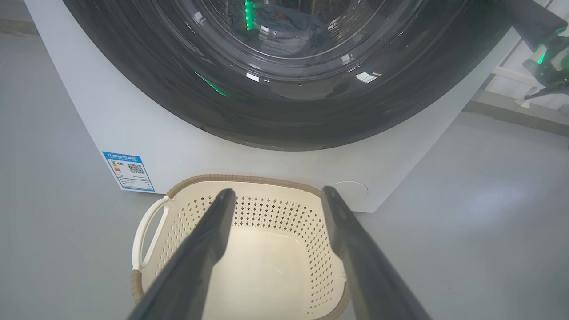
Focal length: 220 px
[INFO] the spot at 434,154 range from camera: 0.800 m
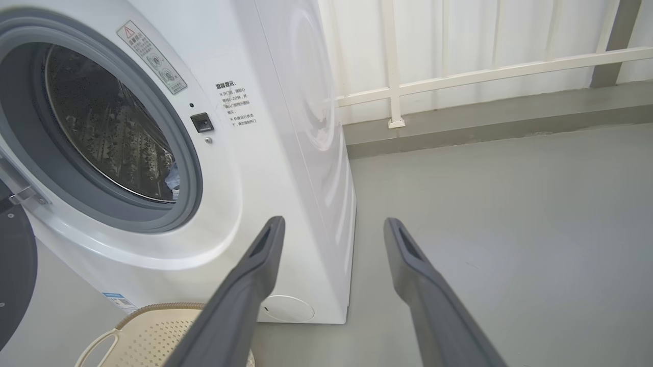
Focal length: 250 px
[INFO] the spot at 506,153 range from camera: 0.877 m
